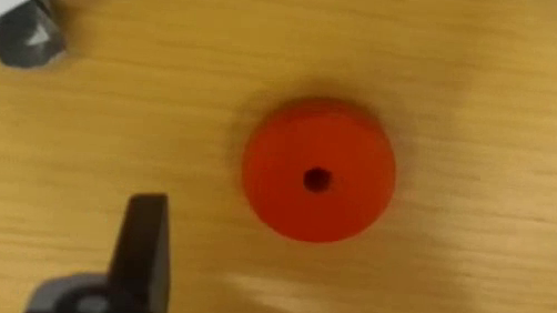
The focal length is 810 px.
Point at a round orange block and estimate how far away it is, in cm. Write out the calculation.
Position in the image: (317, 159)
Endpoints: (242, 170), (395, 170)
Apparent size = 395 - 242 = 153 px
Physical size ~ 3.6 cm
Distance from the camera = focal length * physical size / apparent size = 810 * 3.6 / 153 = 19.1 cm
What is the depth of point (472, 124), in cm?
19.8
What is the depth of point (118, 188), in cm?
21.0
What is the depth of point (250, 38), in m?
0.190
